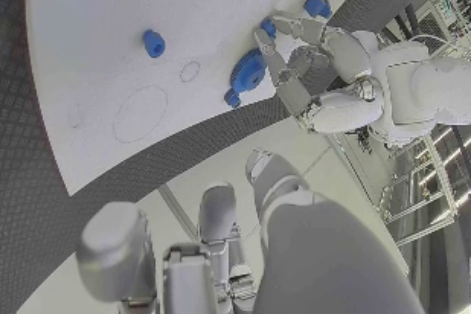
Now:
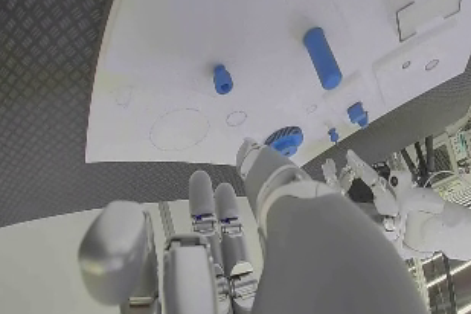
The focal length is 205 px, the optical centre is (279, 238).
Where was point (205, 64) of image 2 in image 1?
[132, 40]
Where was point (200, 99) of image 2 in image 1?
[145, 75]
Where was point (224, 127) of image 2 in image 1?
[182, 86]
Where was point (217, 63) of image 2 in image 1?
[143, 31]
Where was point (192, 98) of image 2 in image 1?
[137, 78]
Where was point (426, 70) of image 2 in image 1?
out of view
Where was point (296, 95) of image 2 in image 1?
[241, 16]
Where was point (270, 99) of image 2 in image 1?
[215, 35]
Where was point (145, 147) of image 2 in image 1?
[115, 148]
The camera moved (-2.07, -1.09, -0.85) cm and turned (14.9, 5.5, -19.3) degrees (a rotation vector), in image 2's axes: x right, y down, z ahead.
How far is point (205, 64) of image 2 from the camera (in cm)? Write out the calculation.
Same point in image 1: (132, 40)
Lens distortion: too large to triangulate
Depth by eye ≈ 13.1 cm
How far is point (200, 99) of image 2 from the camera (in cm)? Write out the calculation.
Same point in image 1: (145, 75)
Lens distortion: too large to triangulate
Depth by eye ≈ 16.7 cm
